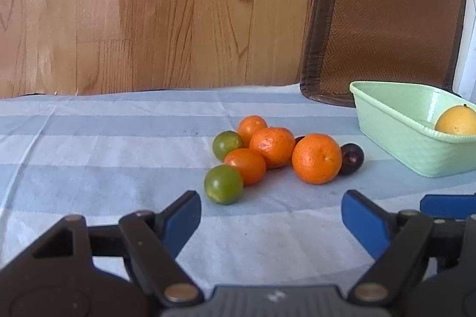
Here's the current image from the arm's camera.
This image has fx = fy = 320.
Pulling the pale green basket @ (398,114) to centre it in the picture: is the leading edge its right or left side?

left

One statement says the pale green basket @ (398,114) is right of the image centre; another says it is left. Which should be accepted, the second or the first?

the first

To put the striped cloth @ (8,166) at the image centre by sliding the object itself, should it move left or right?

right

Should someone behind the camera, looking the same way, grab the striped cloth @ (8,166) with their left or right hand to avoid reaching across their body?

left

